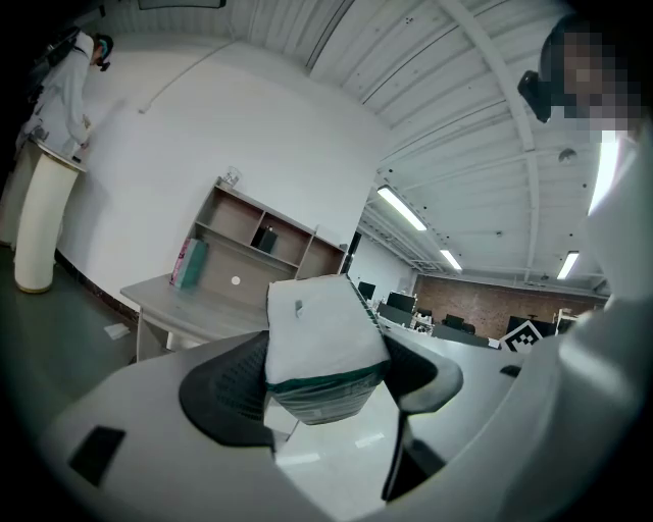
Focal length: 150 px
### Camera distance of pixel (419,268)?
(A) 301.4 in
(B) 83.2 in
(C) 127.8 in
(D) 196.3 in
(D)

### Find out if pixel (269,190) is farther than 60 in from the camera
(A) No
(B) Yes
(A)

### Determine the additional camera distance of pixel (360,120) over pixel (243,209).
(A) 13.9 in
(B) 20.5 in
(A)

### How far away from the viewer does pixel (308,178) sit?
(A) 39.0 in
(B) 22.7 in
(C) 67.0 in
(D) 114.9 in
(A)

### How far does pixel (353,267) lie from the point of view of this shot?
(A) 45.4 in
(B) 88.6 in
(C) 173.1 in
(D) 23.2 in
(C)

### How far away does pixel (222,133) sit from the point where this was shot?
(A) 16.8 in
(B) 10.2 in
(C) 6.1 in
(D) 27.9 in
(D)

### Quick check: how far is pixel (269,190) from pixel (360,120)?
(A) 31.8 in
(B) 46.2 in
(B)

